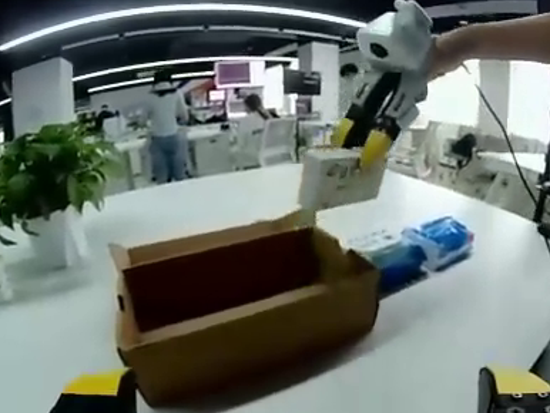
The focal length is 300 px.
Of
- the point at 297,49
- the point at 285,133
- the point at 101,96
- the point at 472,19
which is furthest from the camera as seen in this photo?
the point at 297,49

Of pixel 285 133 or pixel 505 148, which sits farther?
pixel 505 148

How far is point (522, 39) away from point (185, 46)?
6845mm

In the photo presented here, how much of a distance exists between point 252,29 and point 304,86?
238.6 cm

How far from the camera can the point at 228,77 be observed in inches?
133.13

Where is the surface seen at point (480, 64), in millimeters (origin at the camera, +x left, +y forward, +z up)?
(-3383, 3863, 2574)

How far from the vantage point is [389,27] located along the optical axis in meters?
0.264

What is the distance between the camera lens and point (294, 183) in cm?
104.5

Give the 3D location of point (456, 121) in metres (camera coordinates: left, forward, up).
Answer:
(-3.105, 4.456, 1.585)

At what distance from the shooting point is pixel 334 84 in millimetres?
6446

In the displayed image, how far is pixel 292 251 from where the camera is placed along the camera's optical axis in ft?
1.461

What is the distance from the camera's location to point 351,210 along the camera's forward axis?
2.509ft

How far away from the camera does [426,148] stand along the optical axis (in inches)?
94.50

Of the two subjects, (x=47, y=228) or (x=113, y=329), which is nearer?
(x=113, y=329)

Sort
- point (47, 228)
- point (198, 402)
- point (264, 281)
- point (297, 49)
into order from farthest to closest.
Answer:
point (297, 49) > point (47, 228) > point (264, 281) > point (198, 402)

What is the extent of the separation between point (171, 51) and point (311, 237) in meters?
6.816

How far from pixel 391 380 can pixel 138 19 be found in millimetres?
5522

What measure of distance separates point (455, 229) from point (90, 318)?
0.658m

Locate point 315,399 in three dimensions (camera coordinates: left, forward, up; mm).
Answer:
(-38, 257, -193)

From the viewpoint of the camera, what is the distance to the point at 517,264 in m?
0.456

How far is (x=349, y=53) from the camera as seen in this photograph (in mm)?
6388

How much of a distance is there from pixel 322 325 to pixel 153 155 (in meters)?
2.897

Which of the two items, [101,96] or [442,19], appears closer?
[442,19]
